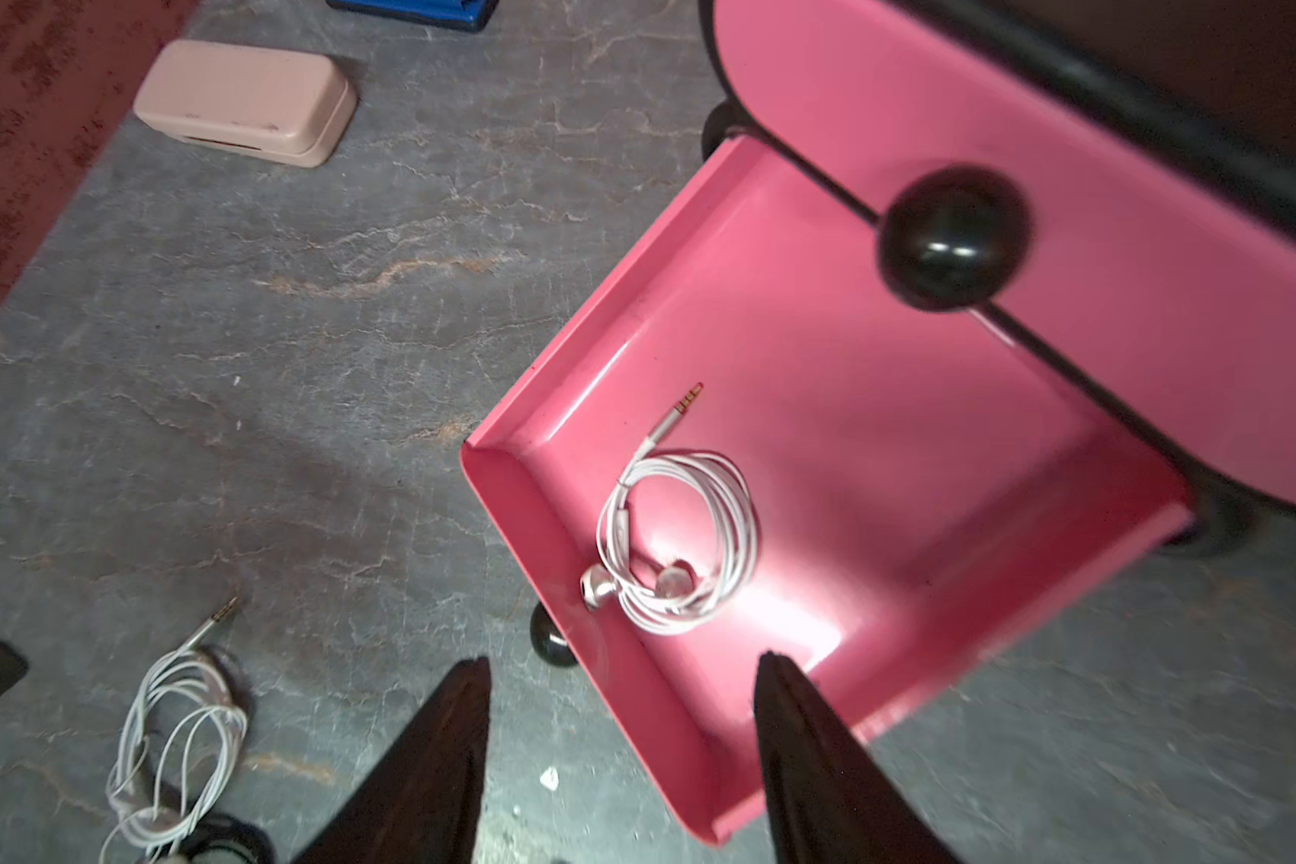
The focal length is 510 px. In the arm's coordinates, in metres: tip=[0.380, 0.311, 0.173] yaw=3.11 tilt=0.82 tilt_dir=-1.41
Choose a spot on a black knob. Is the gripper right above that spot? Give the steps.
Black knob: pixel (954, 237)
Spot straight below the gripper: (675, 636)
Gap right in the image ≈ 0.071 m
Gap up in the image ≈ 0.081 m
Image right, in the arm's axes = (cos(yaw), sin(yaw)) = (cos(3.11), sin(3.11)) = (-1.000, 0.032)
Image up, in the arm's axes = (-sin(yaw), cos(yaw)) = (-0.032, -1.000)
Move = gap right × image right + gap up × image up = 0.071 × (-1.000, 0.032) + 0.081 × (-0.032, -1.000) = (-0.074, -0.079) m
Target = tip + move = (0.380, 0.311) + (-0.074, -0.079) = (0.306, 0.232) m
Distance to move = √((-0.074)² + (-0.079)²) = 0.108 m
Lined up (within 0.02 m)? 0.108 ≥ 0.02, so no
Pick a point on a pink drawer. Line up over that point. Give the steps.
Pink drawer: pixel (882, 441)
Spot straight below the gripper: (675, 636)
Gap right in the image ≈ 0.081 m
Gap up in the image ≈ 0.066 m
Image right, in the arm's axes = (cos(yaw), sin(yaw)) = (cos(3.11), sin(3.11)) = (-1.000, 0.032)
Image up, in the arm's axes = (-sin(yaw), cos(yaw)) = (-0.032, -1.000)
Move = gap right × image right + gap up × image up = 0.081 × (-1.000, 0.032) + 0.066 × (-0.032, -1.000) = (-0.083, -0.063) m
Target = tip + move = (0.380, 0.311) + (-0.083, -0.063) = (0.297, 0.248) m
Distance to move = √((-0.083)² + (-0.063)²) = 0.104 m
Lined up already (within 0.02 m)? 0.104 ≥ 0.02, so no
